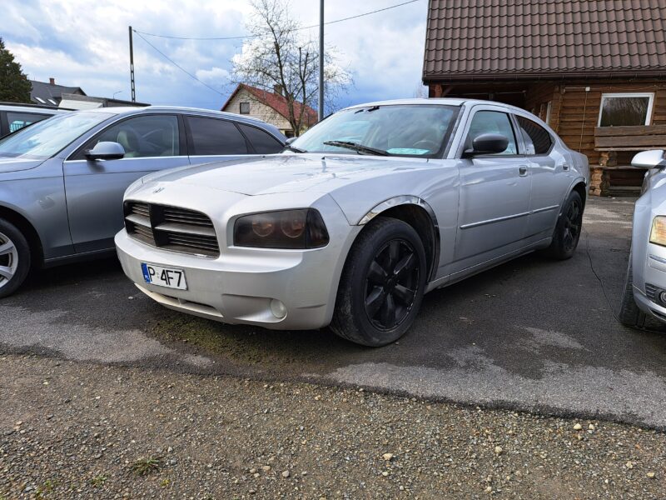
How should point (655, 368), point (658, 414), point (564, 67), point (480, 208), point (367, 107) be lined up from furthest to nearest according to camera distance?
point (564, 67) → point (367, 107) → point (480, 208) → point (655, 368) → point (658, 414)

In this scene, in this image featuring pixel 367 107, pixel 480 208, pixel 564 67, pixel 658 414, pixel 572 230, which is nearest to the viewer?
pixel 658 414

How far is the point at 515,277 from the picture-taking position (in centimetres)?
441

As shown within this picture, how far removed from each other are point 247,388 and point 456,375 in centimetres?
107

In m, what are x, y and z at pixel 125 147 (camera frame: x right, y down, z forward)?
(-1.86, -0.92, 4.31)

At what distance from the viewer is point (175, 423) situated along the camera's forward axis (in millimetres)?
2076

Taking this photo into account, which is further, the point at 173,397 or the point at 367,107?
the point at 367,107

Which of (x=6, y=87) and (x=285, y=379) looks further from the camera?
(x=6, y=87)

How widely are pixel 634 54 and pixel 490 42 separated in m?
3.26

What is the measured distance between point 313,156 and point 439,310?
1.43 metres

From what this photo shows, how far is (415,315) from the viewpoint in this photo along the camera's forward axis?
2.99 meters

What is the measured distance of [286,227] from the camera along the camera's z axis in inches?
89.8

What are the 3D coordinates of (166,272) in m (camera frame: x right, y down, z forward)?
(-0.88, 0.12, 2.54)

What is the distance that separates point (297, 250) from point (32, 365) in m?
1.61

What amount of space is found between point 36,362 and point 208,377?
99 centimetres

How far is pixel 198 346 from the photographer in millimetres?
2797

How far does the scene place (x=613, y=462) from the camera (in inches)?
73.0

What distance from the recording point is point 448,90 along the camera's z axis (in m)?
12.1

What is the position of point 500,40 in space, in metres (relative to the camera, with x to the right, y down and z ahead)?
(4.22, -5.27, 12.12)

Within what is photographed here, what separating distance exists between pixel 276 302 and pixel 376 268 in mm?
618

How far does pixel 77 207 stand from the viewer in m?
3.83

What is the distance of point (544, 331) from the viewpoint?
3.13 meters

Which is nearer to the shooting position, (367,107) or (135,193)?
(135,193)
